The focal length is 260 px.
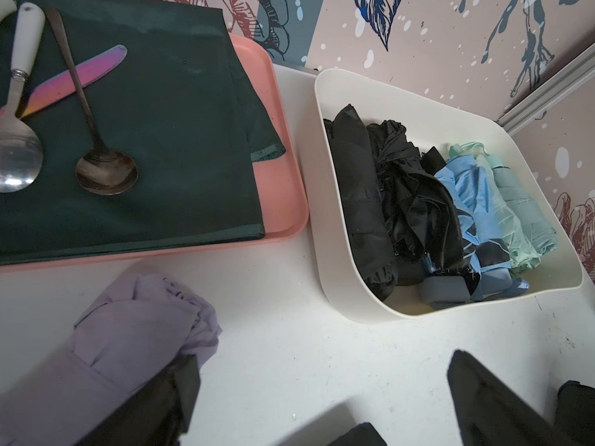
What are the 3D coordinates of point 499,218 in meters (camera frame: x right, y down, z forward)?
(0.266, -0.005, 0.322)

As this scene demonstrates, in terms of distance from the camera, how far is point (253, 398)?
0.205m

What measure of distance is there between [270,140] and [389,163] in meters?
0.132

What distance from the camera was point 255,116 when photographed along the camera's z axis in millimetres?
300

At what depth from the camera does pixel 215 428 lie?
0.191 m

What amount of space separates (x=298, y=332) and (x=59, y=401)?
148 mm

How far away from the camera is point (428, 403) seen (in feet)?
0.815

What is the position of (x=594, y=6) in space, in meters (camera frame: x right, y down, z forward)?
(0.569, -0.388, 0.435)

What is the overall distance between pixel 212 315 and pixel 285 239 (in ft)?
0.308

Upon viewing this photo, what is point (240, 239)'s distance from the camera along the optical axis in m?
0.239

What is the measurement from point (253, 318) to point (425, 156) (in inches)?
9.91

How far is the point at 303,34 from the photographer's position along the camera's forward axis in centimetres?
39.7

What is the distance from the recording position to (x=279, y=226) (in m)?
0.267

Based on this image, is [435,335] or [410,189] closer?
[410,189]

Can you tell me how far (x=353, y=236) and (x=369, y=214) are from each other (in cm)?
2.5

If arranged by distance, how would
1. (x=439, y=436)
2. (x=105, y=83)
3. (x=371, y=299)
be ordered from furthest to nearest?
(x=105, y=83) → (x=439, y=436) → (x=371, y=299)

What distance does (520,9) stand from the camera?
42.3cm

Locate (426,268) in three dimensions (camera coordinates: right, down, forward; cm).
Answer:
(14.4, 4.7, 28.1)

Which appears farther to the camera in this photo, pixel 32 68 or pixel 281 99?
pixel 281 99

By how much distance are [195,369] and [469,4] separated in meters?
0.595

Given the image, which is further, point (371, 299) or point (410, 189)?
point (410, 189)

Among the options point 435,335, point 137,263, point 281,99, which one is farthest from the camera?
point 281,99

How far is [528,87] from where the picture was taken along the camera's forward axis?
1.920 feet
